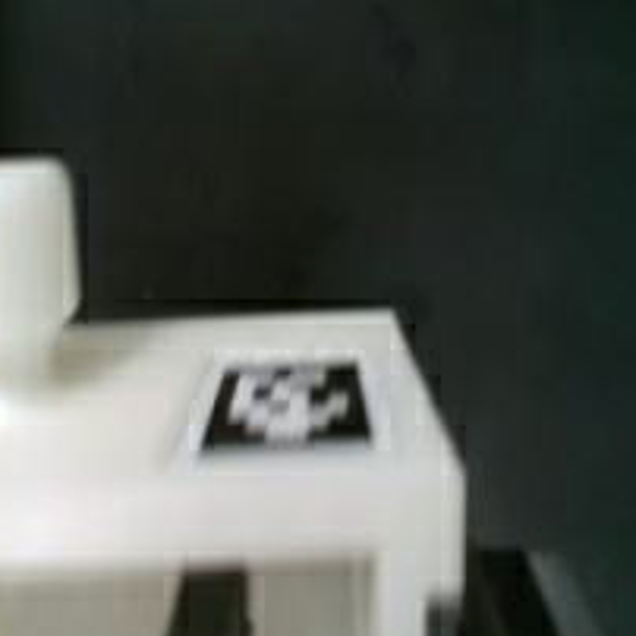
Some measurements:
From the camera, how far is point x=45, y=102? About 12.7 cm
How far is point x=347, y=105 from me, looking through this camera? About 12.8 cm
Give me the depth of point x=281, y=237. About 13.3 cm
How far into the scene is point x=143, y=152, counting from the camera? About 12.9 cm
